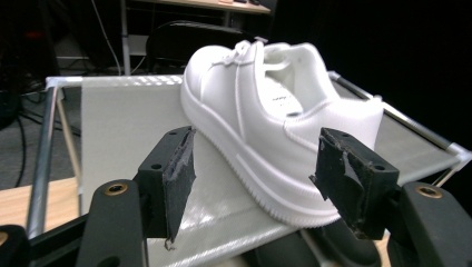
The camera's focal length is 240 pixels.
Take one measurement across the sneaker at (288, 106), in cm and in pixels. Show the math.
True size ≈ 12.2 cm
Opposite edges: (236, 173), (323, 64)
Size in pixels = sqrt((323 - 236)^2 + (173 - 64)^2) = 139 px
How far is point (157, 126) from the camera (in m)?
0.257
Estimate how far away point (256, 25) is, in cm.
206.8
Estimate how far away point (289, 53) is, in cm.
23.2
